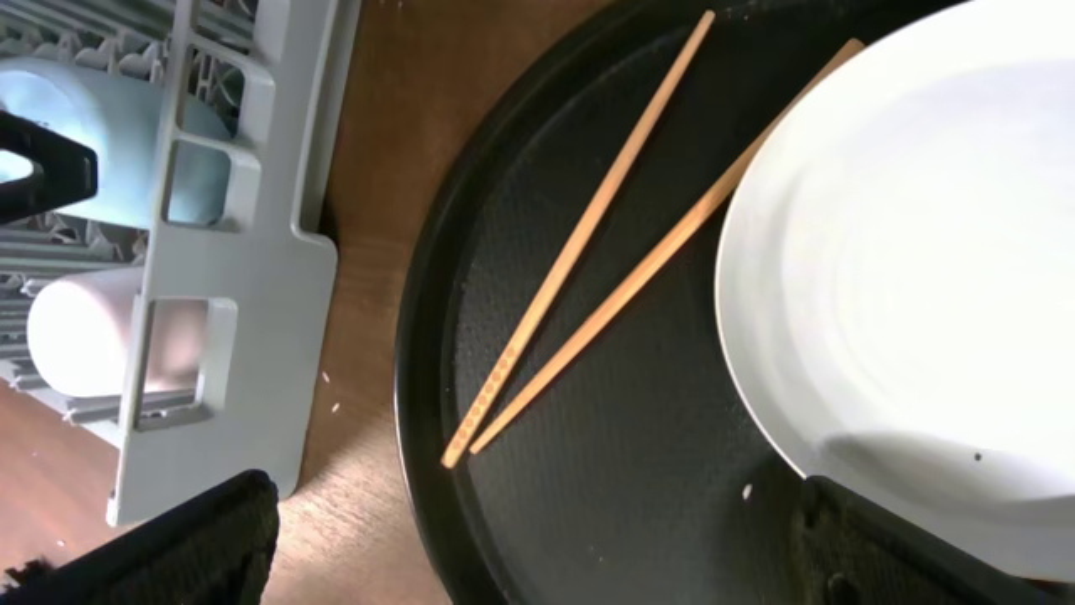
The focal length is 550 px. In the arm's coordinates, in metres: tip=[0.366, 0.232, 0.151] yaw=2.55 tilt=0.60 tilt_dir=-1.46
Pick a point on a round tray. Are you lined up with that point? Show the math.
Round tray: pixel (598, 511)
Going straight down, the gripper lands at: (678, 388)
Gap right in the picture ≈ -0.036 m
Gap up in the picture ≈ -0.059 m
Picture right, in the arm's axes = (cos(yaw), sin(yaw)) = (cos(2.55), sin(2.55)) = (-0.830, 0.558)
Picture up, in the arm's axes = (-sin(yaw), cos(yaw)) = (-0.558, -0.830)
Move = gap right * picture right + gap up * picture up = -0.036 * (-0.830, 0.558) + (-0.059) * (-0.558, -0.830) = (0.063, 0.029) m
Goal = tip + move = (0.366, 0.232) + (0.063, 0.029) = (0.429, 0.261) m
Length of the move = sqrt(0.063^2 + 0.029^2) = 0.069 m
Lined up (within 0.02 m)? 0.069 >= 0.02, so no
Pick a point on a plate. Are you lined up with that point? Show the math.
Plate: pixel (897, 251)
Going straight down, the gripper lands at: (678, 388)
Gap right in the picture ≈ 0.082 m
Gap up in the picture ≈ 0.056 m
Picture right, in the arm's axes = (cos(yaw), sin(yaw)) = (cos(2.55), sin(2.55)) = (-0.830, 0.558)
Picture up, in the arm's axes = (-sin(yaw), cos(yaw)) = (-0.558, -0.830)
Move = gap right * picture right + gap up * picture up = 0.082 * (-0.830, 0.558) + 0.056 * (-0.558, -0.830) = (-0.099, -0.001) m
Goal = tip + move = (0.366, 0.232) + (-0.099, -0.001) = (0.267, 0.231) m
Length of the move = sqrt((-0.099)^2 + (-0.001)^2) = 0.099 m
Lined up (within 0.02 m)? 0.099 >= 0.02, so no
